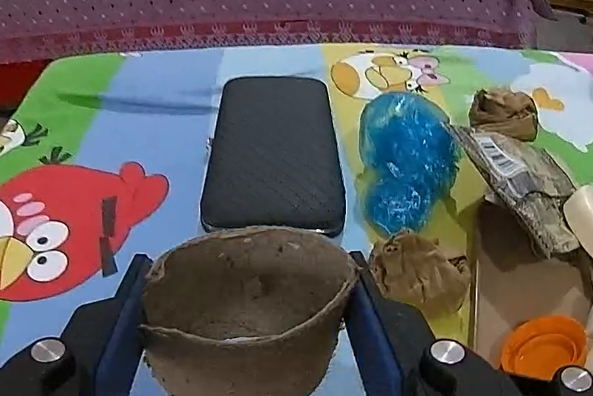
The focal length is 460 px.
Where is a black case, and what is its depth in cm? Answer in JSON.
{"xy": [276, 156], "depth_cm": 28.1}
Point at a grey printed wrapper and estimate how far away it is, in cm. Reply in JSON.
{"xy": [519, 178], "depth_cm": 21.3}
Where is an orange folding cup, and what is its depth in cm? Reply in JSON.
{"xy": [545, 344], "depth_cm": 15.5}
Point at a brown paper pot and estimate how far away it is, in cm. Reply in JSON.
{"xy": [246, 326], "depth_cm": 12.8}
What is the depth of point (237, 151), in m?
0.284
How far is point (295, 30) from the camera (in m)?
1.068
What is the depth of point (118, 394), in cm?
7.6
